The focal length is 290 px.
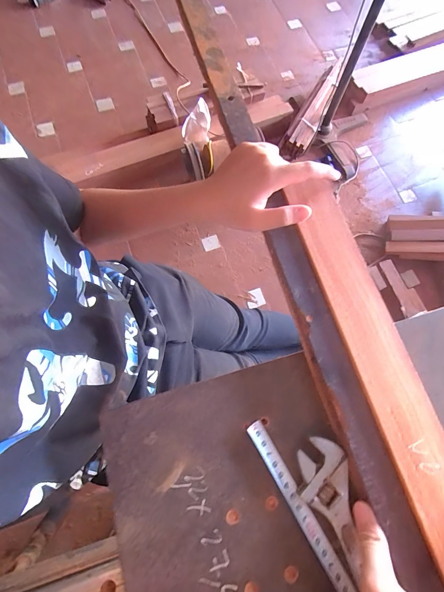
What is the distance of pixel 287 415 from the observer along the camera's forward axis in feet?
0.942

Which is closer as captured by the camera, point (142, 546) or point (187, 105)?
point (142, 546)

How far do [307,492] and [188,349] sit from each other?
0.986 ft

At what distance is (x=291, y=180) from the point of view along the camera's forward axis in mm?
300

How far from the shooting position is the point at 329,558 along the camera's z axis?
252mm

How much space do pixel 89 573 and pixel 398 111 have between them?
2238 mm

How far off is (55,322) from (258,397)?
8.65 inches

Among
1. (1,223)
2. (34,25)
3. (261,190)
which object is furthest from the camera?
(34,25)

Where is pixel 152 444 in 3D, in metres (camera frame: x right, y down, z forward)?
(-0.065, 0.139, 0.276)

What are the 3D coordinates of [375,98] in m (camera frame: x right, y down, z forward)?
(0.810, -1.047, 1.516)

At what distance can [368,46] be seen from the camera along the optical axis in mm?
1712

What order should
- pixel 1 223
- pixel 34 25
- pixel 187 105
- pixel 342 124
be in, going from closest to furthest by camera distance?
1. pixel 1 223
2. pixel 187 105
3. pixel 342 124
4. pixel 34 25

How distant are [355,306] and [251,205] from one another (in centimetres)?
14.7

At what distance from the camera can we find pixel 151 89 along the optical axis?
5.152 feet

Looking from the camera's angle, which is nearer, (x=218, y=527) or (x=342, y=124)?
(x=218, y=527)

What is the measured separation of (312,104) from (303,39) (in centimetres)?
80.5

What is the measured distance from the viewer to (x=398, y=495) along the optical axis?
0.248 m

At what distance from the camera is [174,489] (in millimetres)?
267

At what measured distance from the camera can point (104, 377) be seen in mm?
338

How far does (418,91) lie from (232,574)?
7.383ft

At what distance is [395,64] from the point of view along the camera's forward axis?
5.196 ft

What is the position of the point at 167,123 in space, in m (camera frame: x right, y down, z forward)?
(-0.236, -0.757, 1.284)

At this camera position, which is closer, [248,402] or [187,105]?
[248,402]
